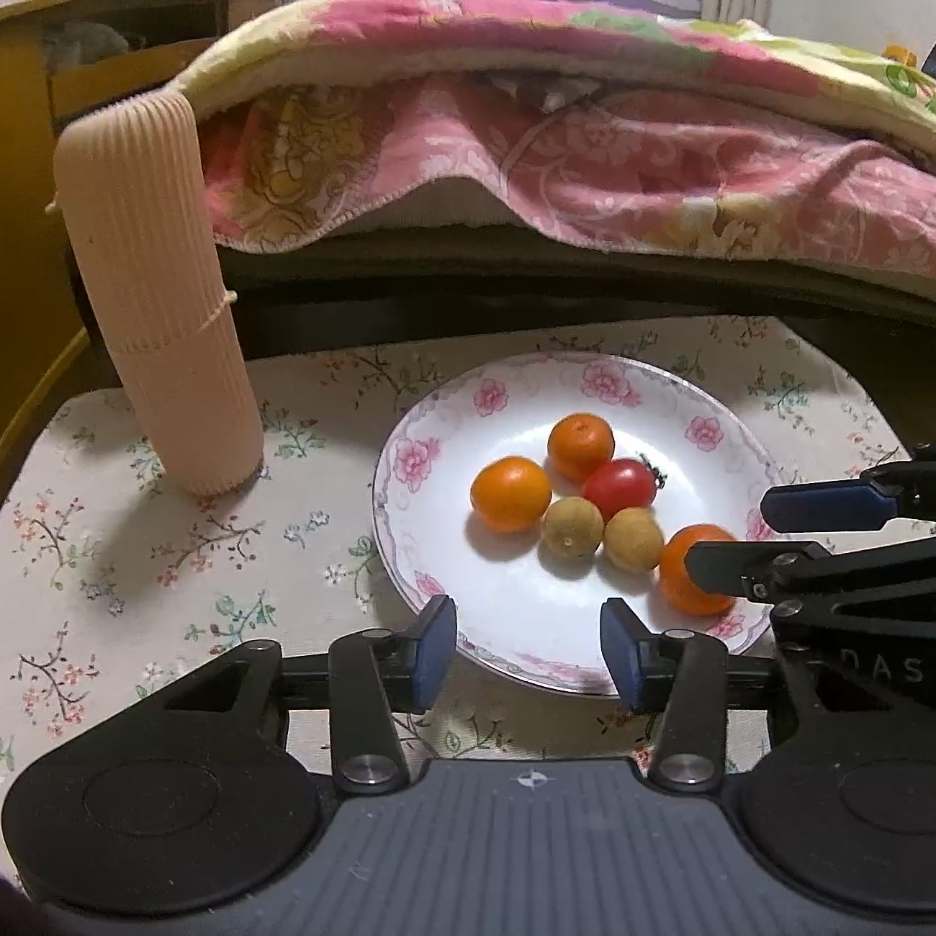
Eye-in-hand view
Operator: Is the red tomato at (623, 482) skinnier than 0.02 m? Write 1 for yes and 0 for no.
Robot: 0
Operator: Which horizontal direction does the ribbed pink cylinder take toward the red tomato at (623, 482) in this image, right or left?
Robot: right
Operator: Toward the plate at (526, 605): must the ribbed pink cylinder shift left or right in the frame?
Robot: right
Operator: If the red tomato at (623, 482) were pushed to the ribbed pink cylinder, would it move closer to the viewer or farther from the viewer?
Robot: closer
